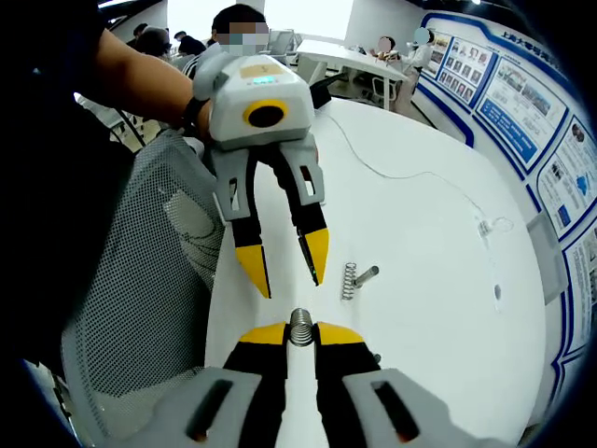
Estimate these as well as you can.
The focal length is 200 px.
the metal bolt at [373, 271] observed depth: 8.5 inches
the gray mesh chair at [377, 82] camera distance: 66.2 inches
